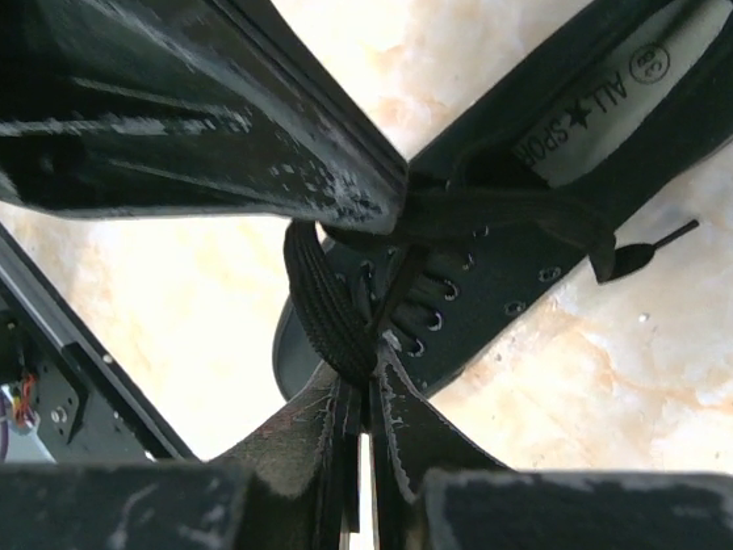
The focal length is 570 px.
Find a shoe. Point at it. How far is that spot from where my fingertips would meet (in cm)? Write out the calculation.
Where the fingertips would meet: at (363, 350), depth ≈ 14.9 cm
Shoe: at (643, 87), depth ≈ 18.2 cm
Forward = object depth − fingertip depth = 18.2 − 14.9 = 3.3 cm
Right of the fingertips ≈ 8.9 cm
Down from the fingertips ≈ -8.0 cm
Distance = √(forward² + right² + down²) = √(3.3² + 8.9² + (-8.0)²) = 12.4 cm
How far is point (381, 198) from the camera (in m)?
0.113
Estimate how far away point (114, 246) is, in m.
0.416
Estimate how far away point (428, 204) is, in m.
0.126
